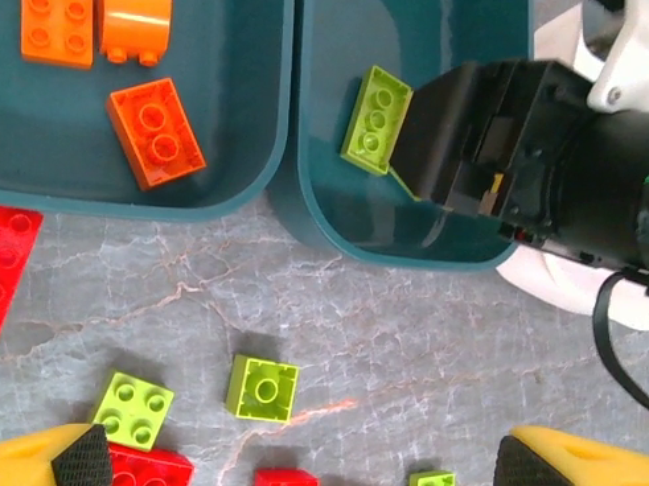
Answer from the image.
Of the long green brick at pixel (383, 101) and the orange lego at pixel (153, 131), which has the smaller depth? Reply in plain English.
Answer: Of the long green brick at pixel (383, 101) and the orange lego at pixel (153, 131), the shallower in depth is the orange lego.
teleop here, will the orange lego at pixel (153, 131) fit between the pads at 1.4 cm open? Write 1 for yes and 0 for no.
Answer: 0
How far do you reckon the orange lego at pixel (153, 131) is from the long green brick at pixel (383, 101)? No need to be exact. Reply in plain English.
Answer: The distance of the orange lego at pixel (153, 131) from the long green brick at pixel (383, 101) is about 16 cm.
